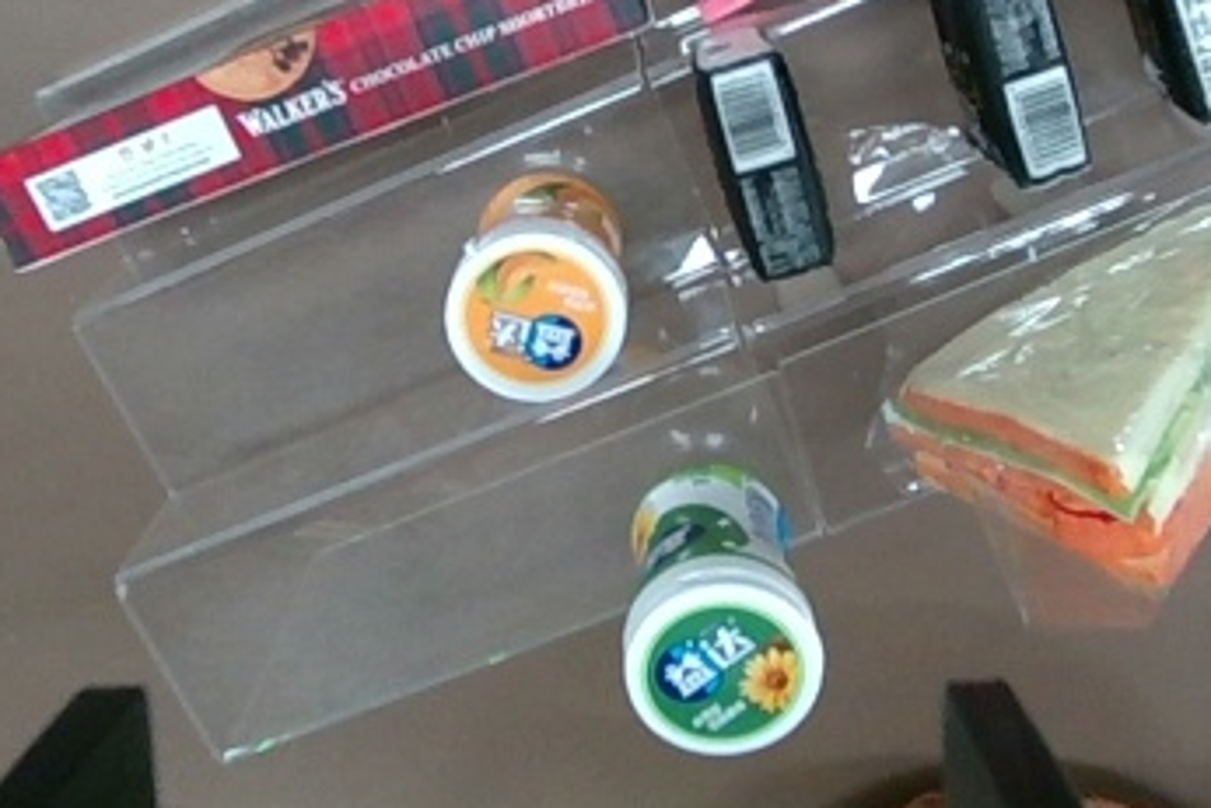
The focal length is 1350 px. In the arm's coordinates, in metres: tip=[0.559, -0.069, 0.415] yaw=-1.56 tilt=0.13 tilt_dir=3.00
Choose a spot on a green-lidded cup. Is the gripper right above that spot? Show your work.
Green-lidded cup: pixel (726, 645)
Going straight down, the gripper lands at: (643, 117)
Error right in the image ≈ 0.025 m
Error up in the image ≈ -0.112 m
Image right, in the arm's axes = (cos(yaw), sin(yaw)) = (cos(-1.56), sin(-1.56)) = (0.011, -1.000)
Image up, in the arm's axes = (-sin(yaw), cos(yaw)) = (1.000, 0.011)
Move = error right × image right + error up × image up = 0.025 × (0.011, -1.000) + (-0.112) × (1.000, 0.011) = (-0.112, -0.026) m
New position = tip + move = (0.559, -0.069) + (-0.112, -0.026) = (0.447, -0.095) m
Distance to move = √((-0.112)² + (-0.026)²) = 0.115 m
Lined up (within 0.02 m)? 0.115 ≥ 0.02, so no
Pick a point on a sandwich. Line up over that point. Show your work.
Sandwich: pixel (1139, 390)
Going straight down, the gripper lands at: (643, 117)
Error right in the image ≈ 0.131 m
Error up in the image ≈ -0.038 m
Image right, in the arm's axes = (cos(yaw), sin(yaw)) = (cos(-1.56), sin(-1.56)) = (0.011, -1.000)
Image up, in the arm's axes = (-sin(yaw), cos(yaw)) = (1.000, 0.011)
Move = error right × image right + error up × image up = 0.131 × (0.011, -1.000) + (-0.038) × (1.000, 0.011) = (-0.037, -0.131) m
New position = tip + move = (0.559, -0.069) + (-0.037, -0.131) = (0.522, -0.200) m
Distance to move = √((-0.037)² + (-0.131)²) = 0.136 m
Lined up to begin with (within 0.02 m)? 0.136 ≥ 0.02, so no
